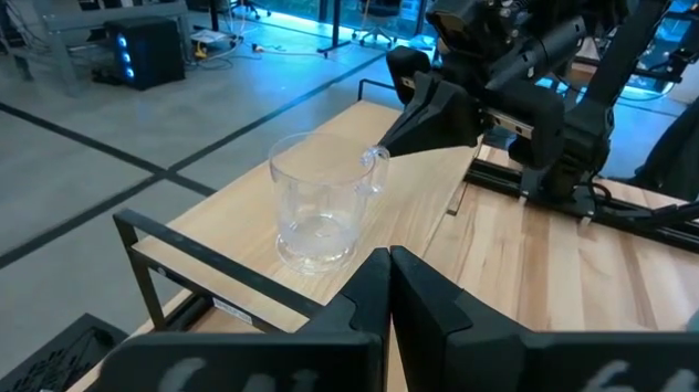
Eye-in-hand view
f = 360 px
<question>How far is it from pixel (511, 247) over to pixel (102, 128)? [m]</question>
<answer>2.74</answer>
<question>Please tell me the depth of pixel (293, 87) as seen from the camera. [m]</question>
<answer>3.34</answer>
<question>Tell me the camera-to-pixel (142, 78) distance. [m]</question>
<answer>2.98</answer>
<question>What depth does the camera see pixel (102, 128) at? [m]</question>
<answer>2.42</answer>
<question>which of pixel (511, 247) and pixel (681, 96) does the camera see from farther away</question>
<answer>pixel (681, 96)</answer>
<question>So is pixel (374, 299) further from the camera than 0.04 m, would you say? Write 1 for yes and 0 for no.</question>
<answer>1</answer>
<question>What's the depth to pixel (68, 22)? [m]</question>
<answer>2.61</answer>
